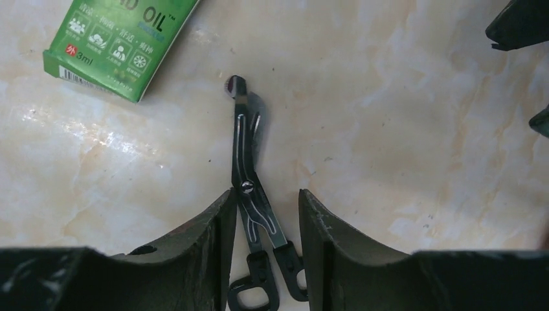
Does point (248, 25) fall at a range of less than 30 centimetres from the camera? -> Yes
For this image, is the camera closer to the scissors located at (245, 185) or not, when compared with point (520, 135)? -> Yes
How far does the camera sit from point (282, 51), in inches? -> Approximately 5.3 inches
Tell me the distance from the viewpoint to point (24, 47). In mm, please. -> Approximately 114 millimetres
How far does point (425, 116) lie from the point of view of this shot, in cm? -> Approximately 16.0 centimetres
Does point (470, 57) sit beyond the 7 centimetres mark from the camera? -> Yes
